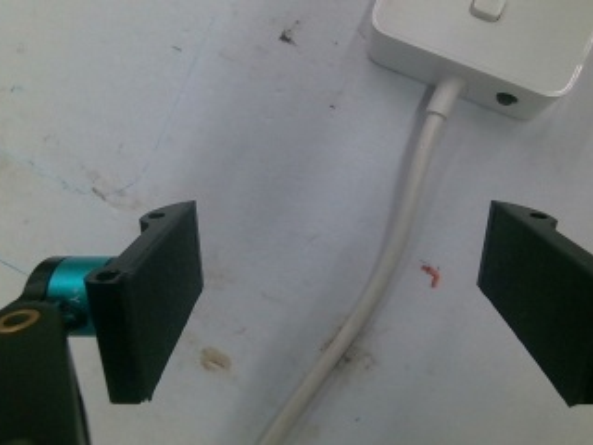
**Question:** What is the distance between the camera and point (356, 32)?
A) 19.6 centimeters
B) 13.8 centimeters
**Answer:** A

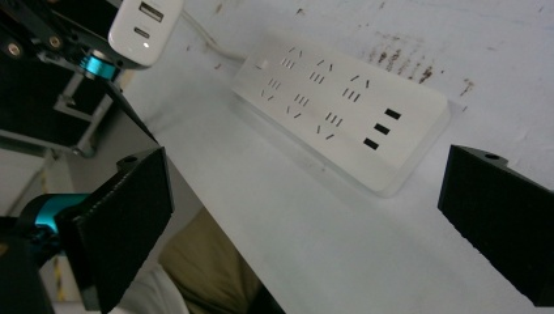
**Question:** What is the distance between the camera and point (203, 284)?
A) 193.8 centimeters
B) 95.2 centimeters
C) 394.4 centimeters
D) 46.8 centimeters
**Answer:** D

